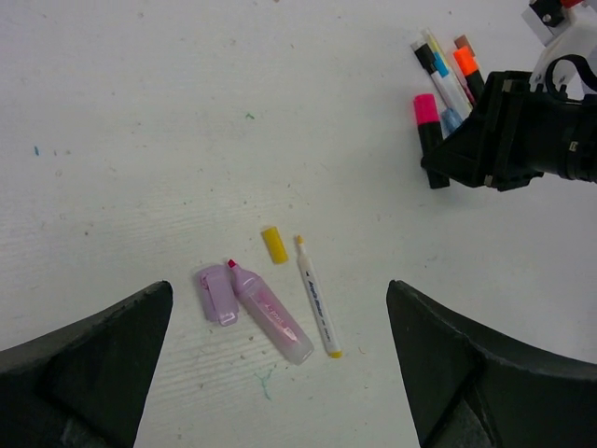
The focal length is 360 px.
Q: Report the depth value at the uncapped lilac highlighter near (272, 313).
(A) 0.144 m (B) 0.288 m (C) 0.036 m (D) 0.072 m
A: (B) 0.288 m
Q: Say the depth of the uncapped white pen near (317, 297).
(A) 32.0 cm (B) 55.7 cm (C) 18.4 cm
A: (A) 32.0 cm
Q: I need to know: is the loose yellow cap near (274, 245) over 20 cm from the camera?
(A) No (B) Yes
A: (B) Yes
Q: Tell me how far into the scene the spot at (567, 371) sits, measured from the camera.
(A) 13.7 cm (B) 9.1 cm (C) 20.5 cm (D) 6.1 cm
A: (D) 6.1 cm
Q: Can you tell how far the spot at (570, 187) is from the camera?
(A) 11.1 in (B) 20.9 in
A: (B) 20.9 in
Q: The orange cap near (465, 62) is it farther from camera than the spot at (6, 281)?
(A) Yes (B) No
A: (A) Yes
